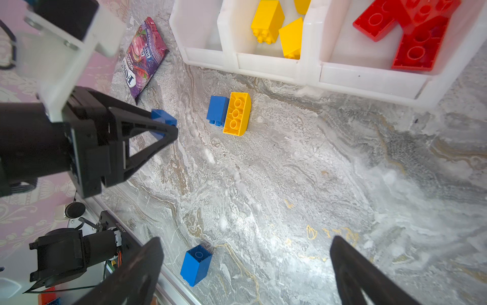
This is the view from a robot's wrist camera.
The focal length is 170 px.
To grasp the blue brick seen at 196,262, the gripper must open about 4.2 centimeters.
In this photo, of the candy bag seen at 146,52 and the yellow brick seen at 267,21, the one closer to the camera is the yellow brick.
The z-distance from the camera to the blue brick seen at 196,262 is 27.2 centimeters.
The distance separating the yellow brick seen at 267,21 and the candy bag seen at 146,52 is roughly 30.9 centimeters.
